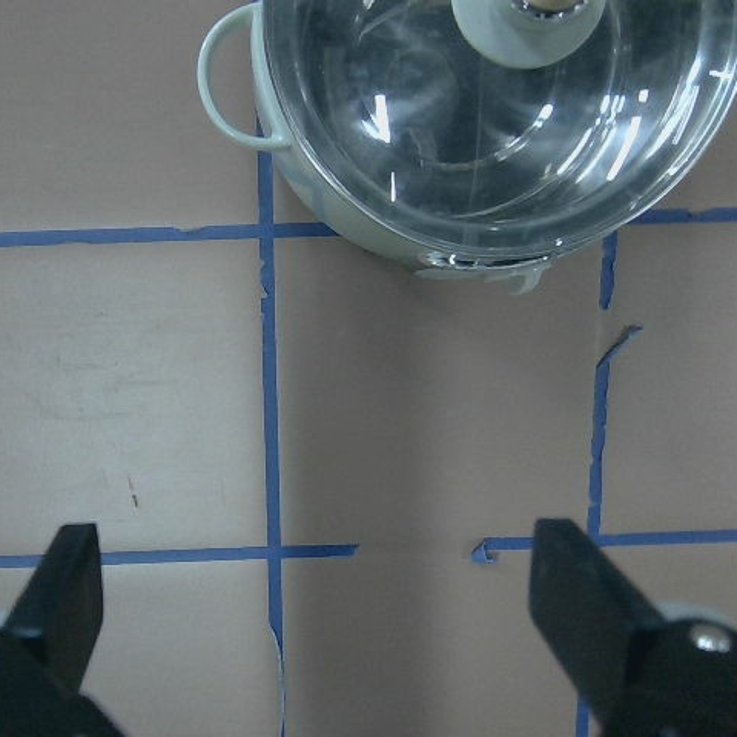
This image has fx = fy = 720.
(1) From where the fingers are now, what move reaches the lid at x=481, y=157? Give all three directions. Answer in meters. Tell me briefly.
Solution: Looks like 0.115 m right, 0.106 m up and 0.312 m forward.
